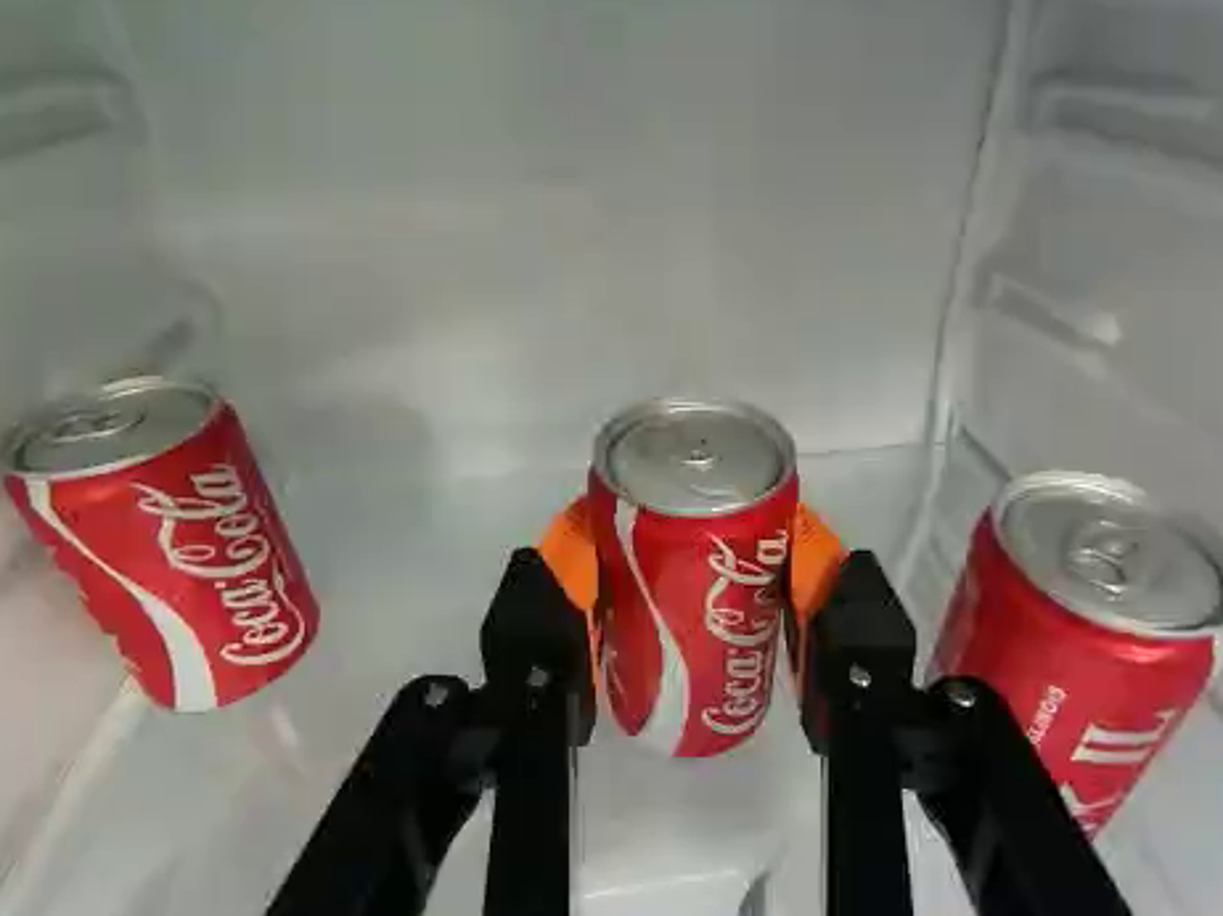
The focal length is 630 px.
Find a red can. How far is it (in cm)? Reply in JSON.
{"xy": [136, 483], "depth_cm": 17.2}
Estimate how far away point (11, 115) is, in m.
0.191
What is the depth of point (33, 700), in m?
0.188
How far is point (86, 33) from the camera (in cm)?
21.8
